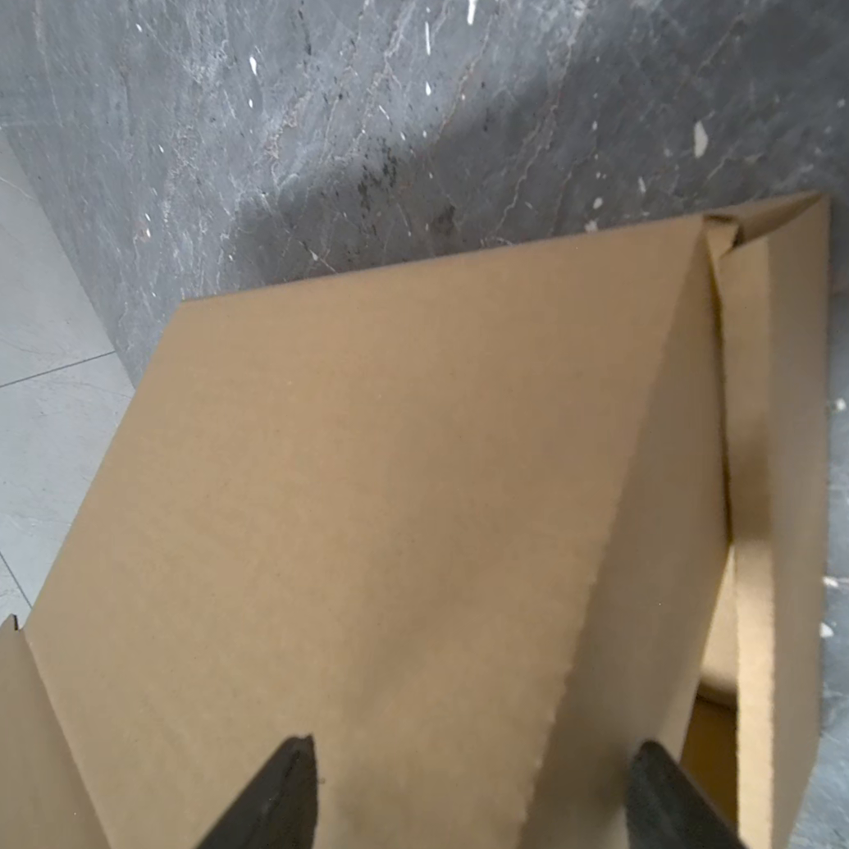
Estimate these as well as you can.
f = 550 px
I need to move sideways to line up with the cardboard located at (415,512), and the move is 1.4cm left.
For the arm to point straight at the cardboard located at (415,512), its up/down shift in the gripper's own frame is 2.6cm up.
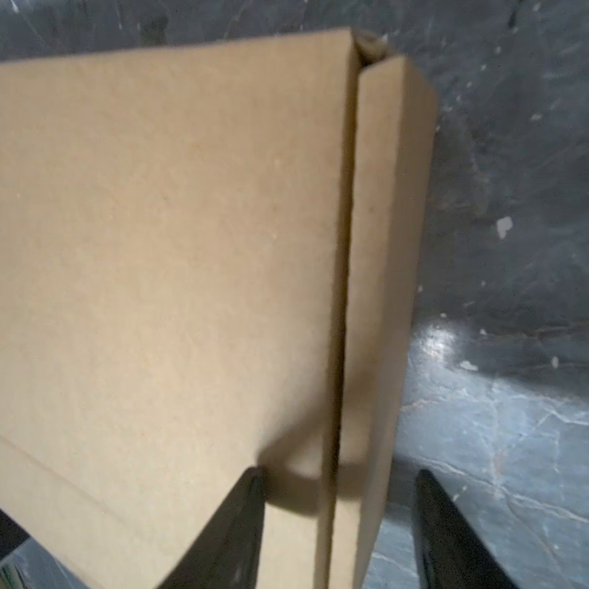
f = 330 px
I need to move sideways to line up with the cardboard located at (126,234), and the move is 6.3cm left.
For the arm to point straight at the cardboard located at (126,234), its up/down shift in the gripper's own frame is 6.0cm up.
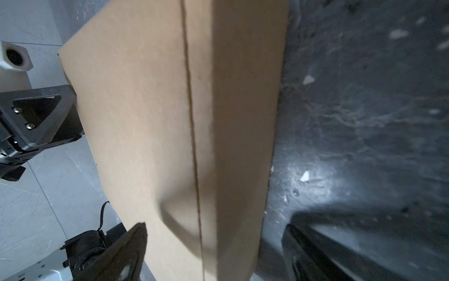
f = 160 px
I need to move sideways to line up with the cardboard located at (172,68), and the move is 1.5cm left.
For the arm to point straight at the cardboard located at (172,68), its up/down shift in the gripper's own frame is 8.5cm up.
